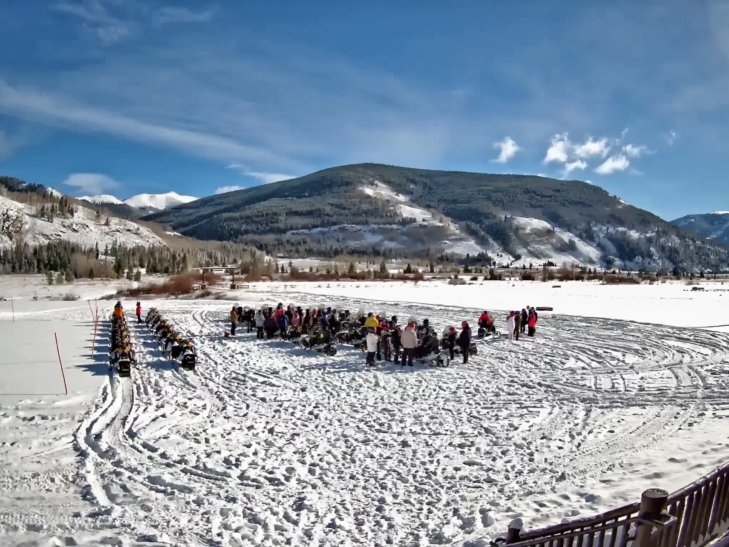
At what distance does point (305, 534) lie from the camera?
6439 mm

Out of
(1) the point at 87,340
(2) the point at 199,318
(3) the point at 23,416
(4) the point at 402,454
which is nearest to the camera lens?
(4) the point at 402,454

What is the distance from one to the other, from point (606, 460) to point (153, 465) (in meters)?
7.44

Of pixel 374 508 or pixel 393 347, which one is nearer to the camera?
pixel 374 508

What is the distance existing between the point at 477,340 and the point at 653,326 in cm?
978

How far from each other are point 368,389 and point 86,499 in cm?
763

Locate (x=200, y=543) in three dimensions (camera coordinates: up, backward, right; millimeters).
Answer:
(-3270, -6226, -1987)

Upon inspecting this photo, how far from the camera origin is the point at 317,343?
1924 centimetres

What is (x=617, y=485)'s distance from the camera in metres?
7.43

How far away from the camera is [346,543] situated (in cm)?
623

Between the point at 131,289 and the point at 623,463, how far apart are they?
168 feet

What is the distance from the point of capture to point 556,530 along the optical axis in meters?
4.17

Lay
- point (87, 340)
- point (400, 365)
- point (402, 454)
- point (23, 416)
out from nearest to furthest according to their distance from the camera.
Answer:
point (402, 454), point (23, 416), point (400, 365), point (87, 340)

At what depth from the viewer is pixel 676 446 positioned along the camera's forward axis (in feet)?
29.2

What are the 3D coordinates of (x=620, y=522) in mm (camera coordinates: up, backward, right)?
(-1903, -3968, 1957)

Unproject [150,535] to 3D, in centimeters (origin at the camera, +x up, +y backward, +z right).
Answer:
(-323, -634, -264)

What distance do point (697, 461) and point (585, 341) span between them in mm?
13577

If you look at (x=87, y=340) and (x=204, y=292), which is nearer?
(x=87, y=340)

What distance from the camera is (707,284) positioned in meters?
64.0

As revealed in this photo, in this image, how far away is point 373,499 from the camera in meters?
7.35

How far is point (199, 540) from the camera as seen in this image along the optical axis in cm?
630

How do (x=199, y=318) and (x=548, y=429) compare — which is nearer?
(x=548, y=429)

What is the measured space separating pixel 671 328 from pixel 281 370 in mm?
18522
